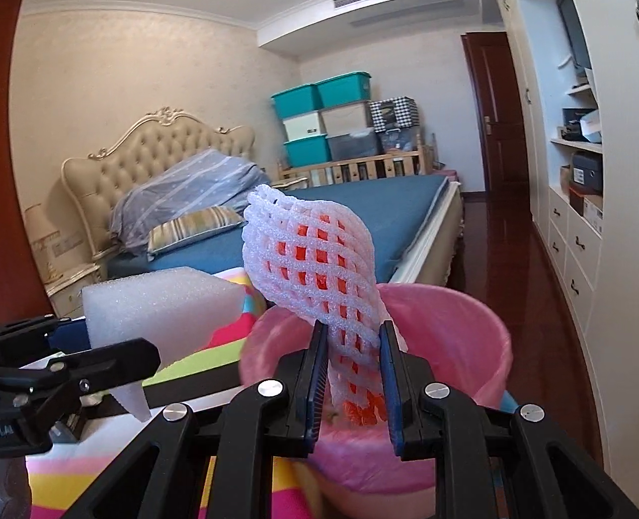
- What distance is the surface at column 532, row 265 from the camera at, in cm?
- 176.9 centimetres
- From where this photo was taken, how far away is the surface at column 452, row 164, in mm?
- 3572 millimetres
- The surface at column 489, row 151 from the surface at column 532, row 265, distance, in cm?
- 194.3 centimetres
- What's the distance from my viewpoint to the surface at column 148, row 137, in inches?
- 83.2 inches
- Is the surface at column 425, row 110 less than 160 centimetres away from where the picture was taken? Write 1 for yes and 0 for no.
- 0
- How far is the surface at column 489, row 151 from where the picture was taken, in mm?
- 3087 millimetres
